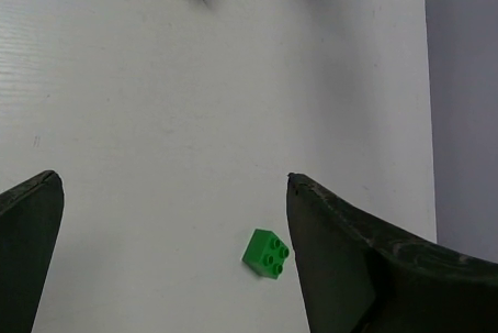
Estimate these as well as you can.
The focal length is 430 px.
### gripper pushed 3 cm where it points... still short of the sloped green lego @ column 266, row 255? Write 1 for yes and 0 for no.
1

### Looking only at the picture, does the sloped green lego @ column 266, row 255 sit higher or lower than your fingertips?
lower

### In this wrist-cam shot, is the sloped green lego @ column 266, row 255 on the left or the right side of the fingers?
right

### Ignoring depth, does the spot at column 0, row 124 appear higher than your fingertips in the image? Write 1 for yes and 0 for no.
1

